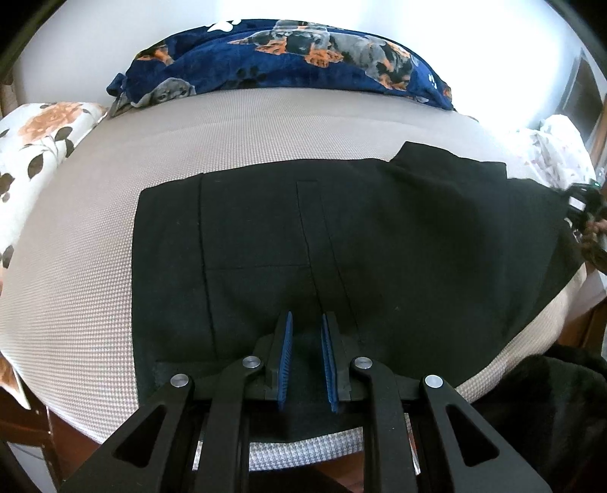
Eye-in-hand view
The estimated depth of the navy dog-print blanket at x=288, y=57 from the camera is 0.335m.
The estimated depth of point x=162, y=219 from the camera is 0.143m.
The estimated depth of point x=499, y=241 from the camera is 0.169m.
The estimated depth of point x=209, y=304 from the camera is 0.121m.
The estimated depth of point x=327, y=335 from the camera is 0.100m.
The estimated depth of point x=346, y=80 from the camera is 0.393m.
